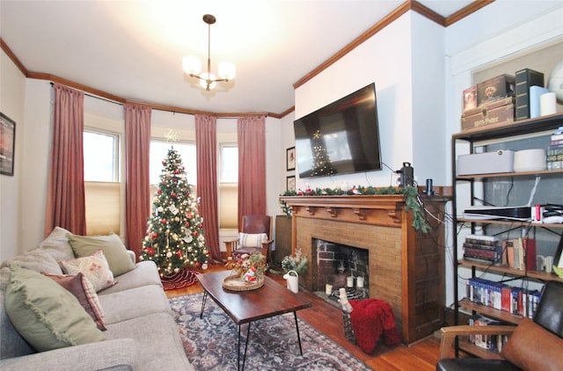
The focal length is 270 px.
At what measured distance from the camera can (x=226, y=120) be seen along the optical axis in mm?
5527

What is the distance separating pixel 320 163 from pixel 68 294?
2.77 meters

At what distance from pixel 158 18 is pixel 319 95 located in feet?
6.67

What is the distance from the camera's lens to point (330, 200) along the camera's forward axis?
10.2 ft

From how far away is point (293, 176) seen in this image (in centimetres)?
520

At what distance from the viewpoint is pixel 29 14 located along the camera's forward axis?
2.63 metres

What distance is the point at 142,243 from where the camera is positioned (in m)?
4.55

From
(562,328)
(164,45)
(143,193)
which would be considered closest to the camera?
(562,328)

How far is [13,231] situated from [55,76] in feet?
7.18

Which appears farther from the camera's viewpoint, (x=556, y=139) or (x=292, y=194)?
(x=292, y=194)

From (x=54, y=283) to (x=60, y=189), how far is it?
3.10 meters

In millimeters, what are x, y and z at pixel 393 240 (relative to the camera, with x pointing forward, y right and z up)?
(2477, 1015, -498)

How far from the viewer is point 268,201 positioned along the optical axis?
557 cm

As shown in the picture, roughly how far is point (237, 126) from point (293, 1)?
3.13 metres

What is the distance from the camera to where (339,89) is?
3355 mm

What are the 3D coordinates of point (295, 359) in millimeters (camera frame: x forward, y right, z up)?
(2117, 105, -1344)

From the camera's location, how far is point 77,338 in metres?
1.22

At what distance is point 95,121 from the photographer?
4387mm

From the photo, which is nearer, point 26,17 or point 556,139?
point 556,139

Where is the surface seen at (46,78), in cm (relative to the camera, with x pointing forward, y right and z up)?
(384, -330, 150)

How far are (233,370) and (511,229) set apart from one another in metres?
2.45

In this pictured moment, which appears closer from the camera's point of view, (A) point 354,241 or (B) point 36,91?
(A) point 354,241

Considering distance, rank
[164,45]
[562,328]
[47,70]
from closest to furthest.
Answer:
[562,328] < [164,45] < [47,70]
